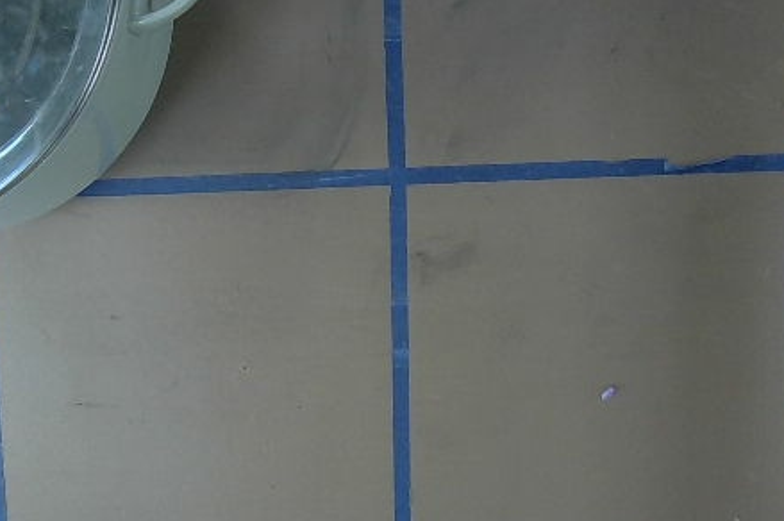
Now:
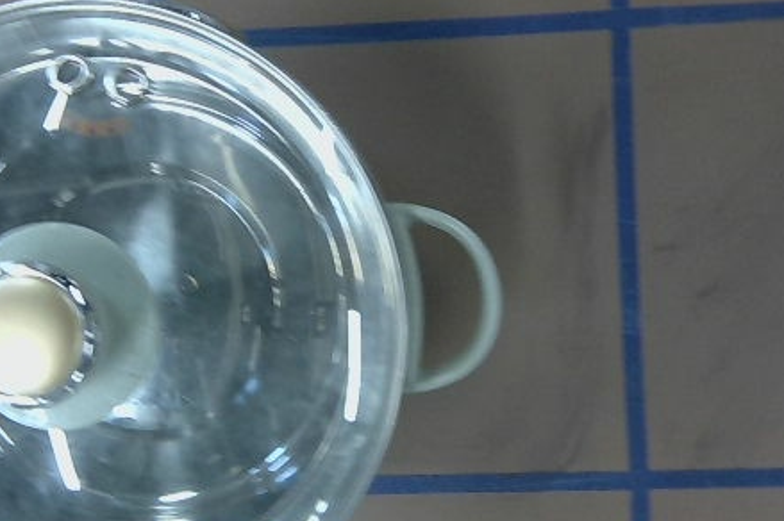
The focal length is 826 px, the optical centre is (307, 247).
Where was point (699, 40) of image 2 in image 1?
out of view
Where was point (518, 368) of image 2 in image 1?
[290, 74]
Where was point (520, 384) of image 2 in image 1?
[292, 89]
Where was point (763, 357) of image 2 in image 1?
[509, 64]
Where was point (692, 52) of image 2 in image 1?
out of view
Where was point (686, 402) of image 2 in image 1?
[440, 105]
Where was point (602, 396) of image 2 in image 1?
[366, 101]
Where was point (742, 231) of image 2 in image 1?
out of view
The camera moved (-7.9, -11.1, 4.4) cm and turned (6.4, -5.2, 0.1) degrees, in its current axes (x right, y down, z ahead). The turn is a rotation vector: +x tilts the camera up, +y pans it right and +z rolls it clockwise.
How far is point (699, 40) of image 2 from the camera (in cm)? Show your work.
Same point in image 1: out of view, so can't triangulate
Depth ≈ 43.1 cm
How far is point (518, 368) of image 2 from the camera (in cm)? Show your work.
Same point in image 1: (290, 74)
Lens distortion: small
Without the rotation = (290, 74) rotated by (-6.4, 5.2, -0.1) degrees = (365, 168)
Disparity in y = 168 − 368 = -200 px
Pixels from centre = 168 − 247 = -79 px
Depth = (focal length × move down − pixels from centre × move ahead) ÷ disparity = (826 × (-11.1) − (-79) × 4.4) ÷ (-200) = (-9168.6 − (-347.6)) ÷ (-200) = -8821 ÷ (-200) = 44.1 cm
